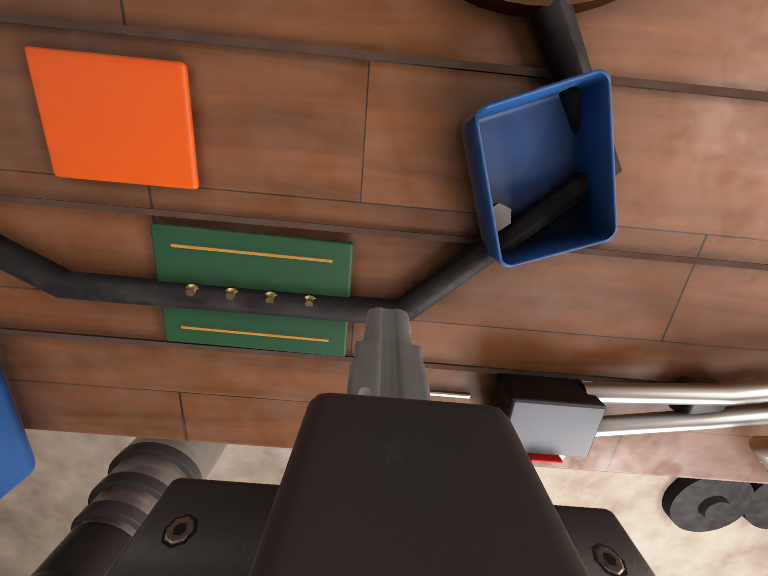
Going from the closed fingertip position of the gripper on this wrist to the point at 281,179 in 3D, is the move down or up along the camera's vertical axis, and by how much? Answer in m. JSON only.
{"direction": "up", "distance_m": 0.122}

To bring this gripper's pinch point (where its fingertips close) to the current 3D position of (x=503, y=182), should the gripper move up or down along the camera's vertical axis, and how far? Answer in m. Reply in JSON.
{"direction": "up", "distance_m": 0.118}

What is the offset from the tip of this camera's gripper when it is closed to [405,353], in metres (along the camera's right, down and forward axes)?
(0.007, 0.007, -0.046)

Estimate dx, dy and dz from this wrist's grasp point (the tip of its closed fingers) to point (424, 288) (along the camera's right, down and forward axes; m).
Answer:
(0.039, -0.018, 0.145)

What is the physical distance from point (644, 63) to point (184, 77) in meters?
0.390

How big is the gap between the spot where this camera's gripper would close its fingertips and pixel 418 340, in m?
0.191

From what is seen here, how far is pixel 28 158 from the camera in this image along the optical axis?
0.291 meters

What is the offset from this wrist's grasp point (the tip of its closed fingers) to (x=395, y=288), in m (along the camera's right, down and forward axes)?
(0.011, -0.018, 0.163)

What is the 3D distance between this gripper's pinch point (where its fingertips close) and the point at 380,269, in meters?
0.161

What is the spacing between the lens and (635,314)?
33.8cm

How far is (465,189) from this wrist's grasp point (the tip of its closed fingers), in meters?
0.189

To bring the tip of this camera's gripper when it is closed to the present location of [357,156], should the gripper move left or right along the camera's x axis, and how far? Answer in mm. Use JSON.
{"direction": "left", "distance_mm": 26}

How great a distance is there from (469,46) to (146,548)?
1.115ft

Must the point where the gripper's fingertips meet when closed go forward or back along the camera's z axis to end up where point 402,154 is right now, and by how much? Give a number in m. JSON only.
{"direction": "forward", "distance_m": 0.120}

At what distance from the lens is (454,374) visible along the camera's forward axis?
1.196 ft

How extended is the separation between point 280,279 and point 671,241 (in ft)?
1.303

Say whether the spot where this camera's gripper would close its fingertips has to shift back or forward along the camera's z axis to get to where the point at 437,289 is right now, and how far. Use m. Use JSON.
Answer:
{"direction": "forward", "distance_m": 0.142}

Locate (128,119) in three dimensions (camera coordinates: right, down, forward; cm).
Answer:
(-22.4, -14.8, 27.3)

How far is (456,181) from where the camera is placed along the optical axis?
295 millimetres

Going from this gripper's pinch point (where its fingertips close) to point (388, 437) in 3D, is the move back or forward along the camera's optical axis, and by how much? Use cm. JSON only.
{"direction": "back", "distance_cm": 12.7}
